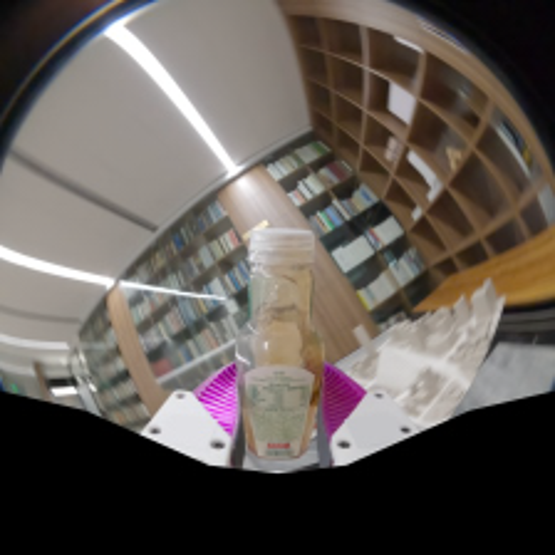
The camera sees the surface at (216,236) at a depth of 281 centimeters.
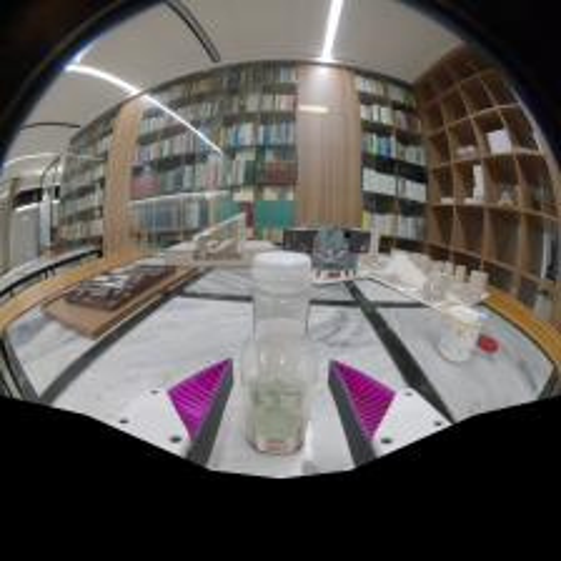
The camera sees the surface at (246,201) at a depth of 235 centimeters.
